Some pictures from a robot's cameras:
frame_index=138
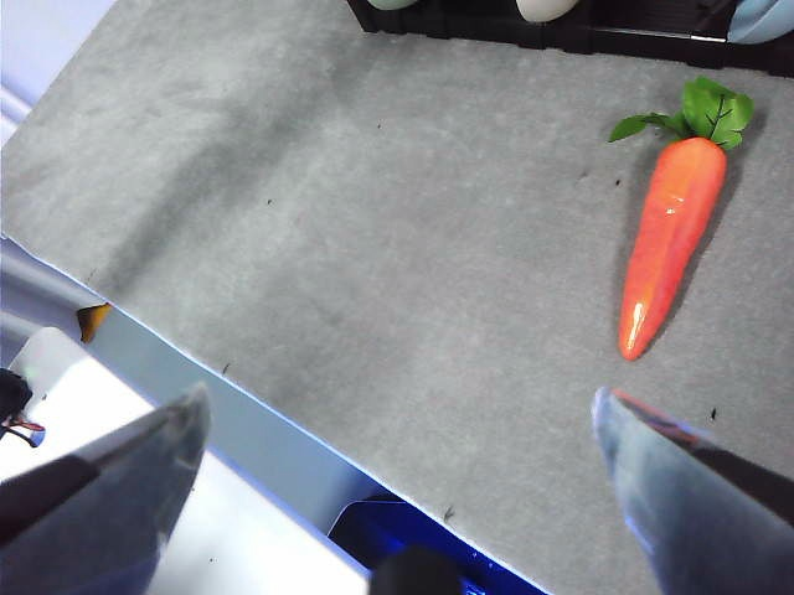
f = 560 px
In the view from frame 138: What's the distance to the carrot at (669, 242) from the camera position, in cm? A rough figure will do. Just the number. 33
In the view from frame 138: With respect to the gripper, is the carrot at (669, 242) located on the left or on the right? right
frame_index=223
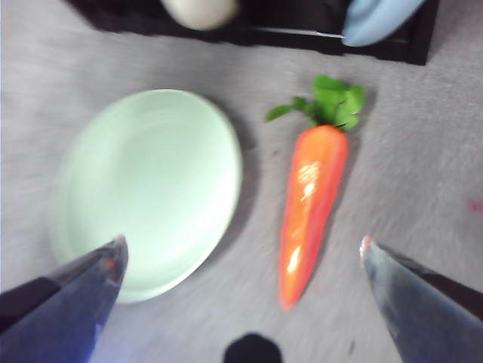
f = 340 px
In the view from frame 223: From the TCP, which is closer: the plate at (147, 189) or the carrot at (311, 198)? carrot
